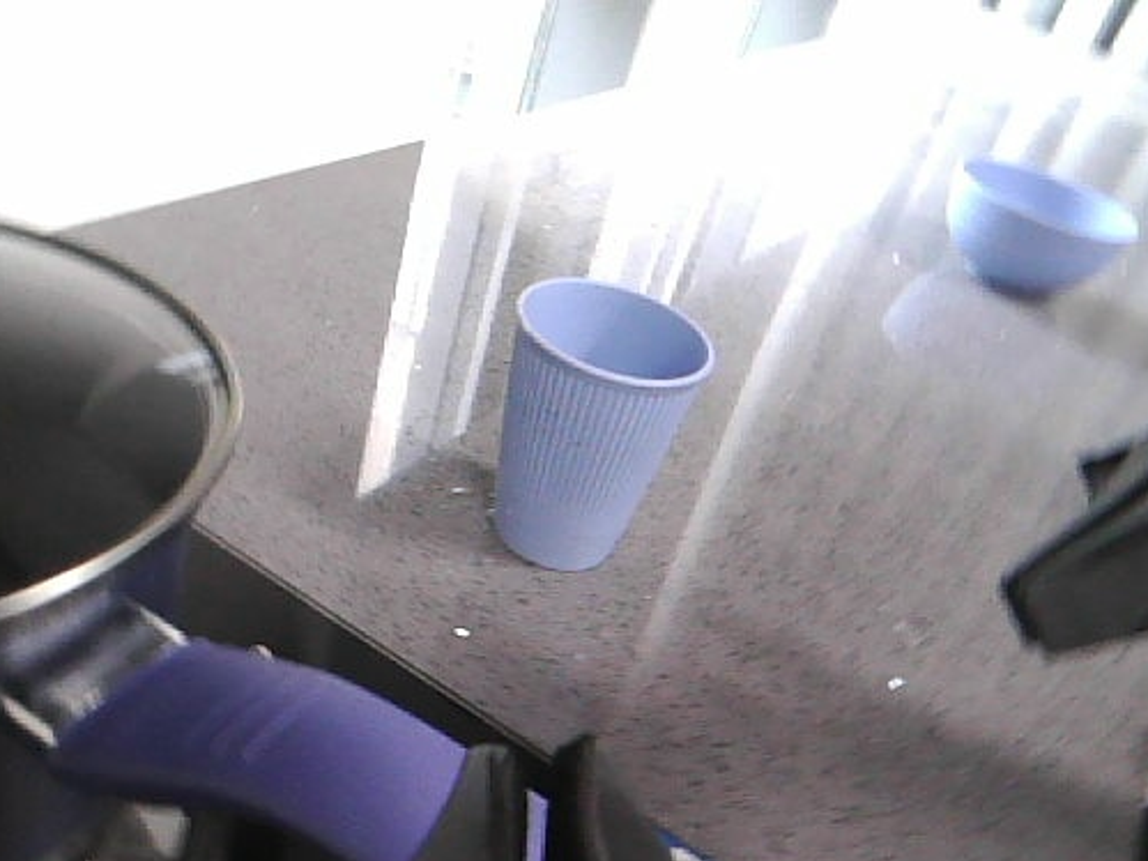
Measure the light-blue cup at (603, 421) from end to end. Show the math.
True size ≈ 12.4 cm
Opposite edges: (585, 566), (621, 287)
Apparent size = √((621 − 585)² + (566 − 287)²) = 281 px
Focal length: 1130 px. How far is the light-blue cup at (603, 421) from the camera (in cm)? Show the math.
Distance = focal length × true size ÷ apparent size = 1130 × 12.4 ÷ 281 = 49.9 cm
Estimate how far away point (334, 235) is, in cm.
70.6
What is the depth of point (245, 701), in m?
0.20
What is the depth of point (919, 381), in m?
0.76
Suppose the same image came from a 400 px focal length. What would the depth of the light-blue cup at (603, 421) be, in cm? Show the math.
Distance = focal length × true size ÷ apparent size = 400 × 12.4 ÷ 281 = 17.7 cm
